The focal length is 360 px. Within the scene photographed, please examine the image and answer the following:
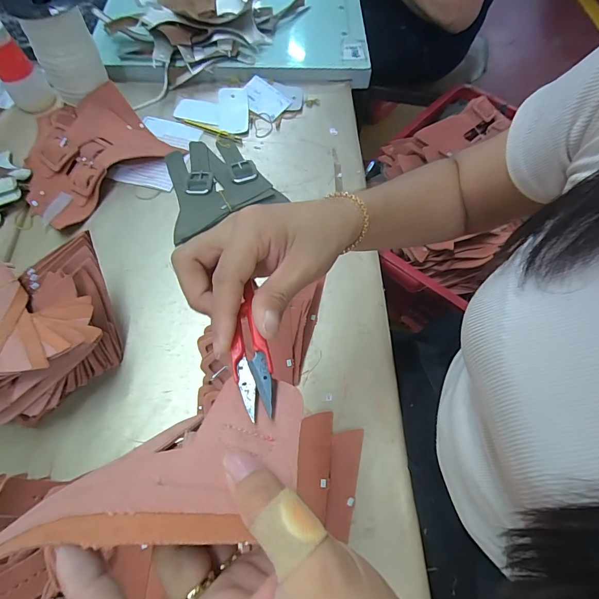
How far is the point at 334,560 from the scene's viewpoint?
0.434 ft

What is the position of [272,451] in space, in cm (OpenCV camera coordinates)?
(-1.3, 7.4, 17.5)

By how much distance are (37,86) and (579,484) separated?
868 mm

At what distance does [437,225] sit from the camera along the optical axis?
35.4 cm

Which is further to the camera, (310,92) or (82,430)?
(310,92)

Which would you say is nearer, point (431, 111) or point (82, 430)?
point (82, 430)

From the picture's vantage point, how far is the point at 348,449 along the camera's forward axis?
40.3 centimetres

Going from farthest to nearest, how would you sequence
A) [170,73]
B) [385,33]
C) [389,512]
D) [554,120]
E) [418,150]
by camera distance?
[385,33] → [418,150] → [170,73] → [389,512] → [554,120]

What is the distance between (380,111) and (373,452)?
149.1cm

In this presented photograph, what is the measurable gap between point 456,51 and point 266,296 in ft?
3.49

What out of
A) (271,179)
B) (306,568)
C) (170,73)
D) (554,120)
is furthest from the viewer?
(170,73)

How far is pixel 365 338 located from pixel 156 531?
0.36 metres

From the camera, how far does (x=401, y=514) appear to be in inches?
14.73

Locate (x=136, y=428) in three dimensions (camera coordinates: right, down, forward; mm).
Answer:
(-186, 148, 414)

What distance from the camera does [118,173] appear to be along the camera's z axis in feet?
1.89

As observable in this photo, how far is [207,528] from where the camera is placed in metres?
0.15

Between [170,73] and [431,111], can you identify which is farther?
[431,111]

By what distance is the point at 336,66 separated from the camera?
0.68m

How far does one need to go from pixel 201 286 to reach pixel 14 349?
0.25 meters

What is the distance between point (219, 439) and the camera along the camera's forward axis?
17.5 centimetres

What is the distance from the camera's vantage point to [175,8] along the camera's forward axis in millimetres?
660

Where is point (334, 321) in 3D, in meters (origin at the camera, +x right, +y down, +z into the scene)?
(0.046, 0.029, 0.474)

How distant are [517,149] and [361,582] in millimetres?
293
